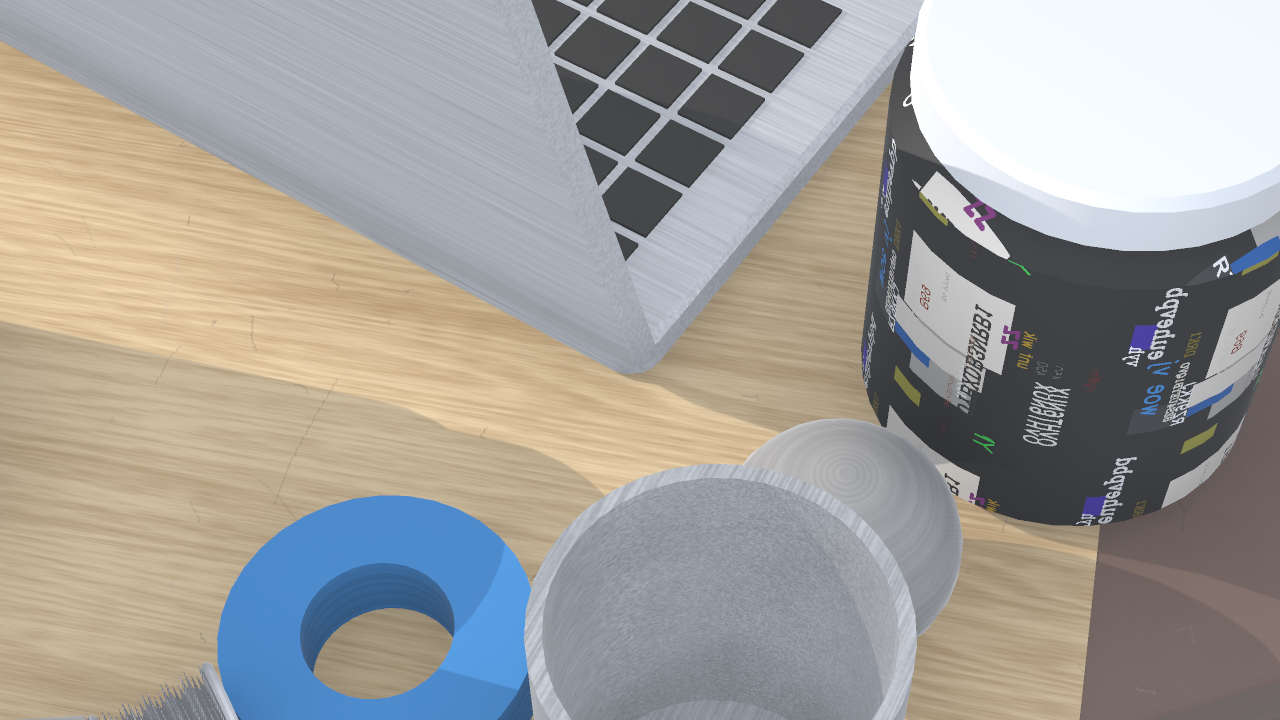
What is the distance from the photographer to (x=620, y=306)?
0.457 meters

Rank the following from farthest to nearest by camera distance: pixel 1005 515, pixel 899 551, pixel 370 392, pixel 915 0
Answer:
pixel 915 0 > pixel 370 392 > pixel 1005 515 > pixel 899 551

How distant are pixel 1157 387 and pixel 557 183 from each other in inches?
5.00

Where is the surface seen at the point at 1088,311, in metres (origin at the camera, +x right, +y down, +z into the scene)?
(0.086, -0.009, 0.400)

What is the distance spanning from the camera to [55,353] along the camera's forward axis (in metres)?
0.501

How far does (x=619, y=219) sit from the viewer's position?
50.6 centimetres

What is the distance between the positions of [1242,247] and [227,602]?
0.216 m

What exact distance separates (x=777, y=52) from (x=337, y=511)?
17.4 cm

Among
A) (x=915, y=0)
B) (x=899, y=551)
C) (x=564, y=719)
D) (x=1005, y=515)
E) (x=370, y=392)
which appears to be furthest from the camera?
(x=915, y=0)

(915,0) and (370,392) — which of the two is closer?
(370,392)

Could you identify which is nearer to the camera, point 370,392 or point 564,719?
point 564,719

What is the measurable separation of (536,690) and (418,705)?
0.270 ft

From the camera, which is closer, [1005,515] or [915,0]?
[1005,515]

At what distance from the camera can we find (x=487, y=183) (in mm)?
430

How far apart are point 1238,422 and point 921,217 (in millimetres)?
98

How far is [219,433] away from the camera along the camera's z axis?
486mm

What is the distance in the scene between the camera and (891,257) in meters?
0.436

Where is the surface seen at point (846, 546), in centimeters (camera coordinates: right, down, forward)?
(3.6, 3.3, 36.9)

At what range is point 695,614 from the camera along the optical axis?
409 millimetres

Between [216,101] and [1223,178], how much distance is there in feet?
0.772

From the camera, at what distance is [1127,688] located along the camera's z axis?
0.443 m

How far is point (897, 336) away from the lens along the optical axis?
1.469 ft

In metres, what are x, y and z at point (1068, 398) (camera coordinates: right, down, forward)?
(0.087, 0.008, 0.423)
